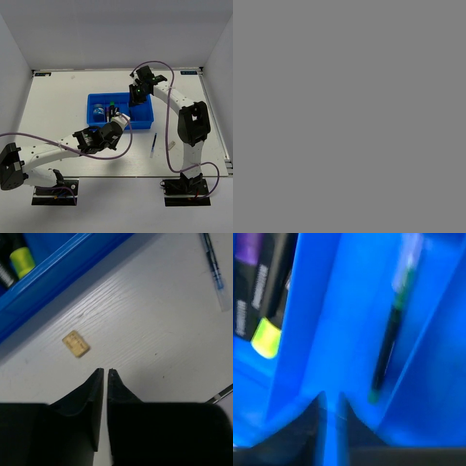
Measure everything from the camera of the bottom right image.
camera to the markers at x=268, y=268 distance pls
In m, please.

0.214

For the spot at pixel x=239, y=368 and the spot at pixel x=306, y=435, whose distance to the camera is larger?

spot at pixel x=239, y=368

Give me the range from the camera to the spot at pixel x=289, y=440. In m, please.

0.083

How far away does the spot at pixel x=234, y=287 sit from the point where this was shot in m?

0.243

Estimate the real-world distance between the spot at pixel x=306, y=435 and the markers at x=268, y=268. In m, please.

0.161

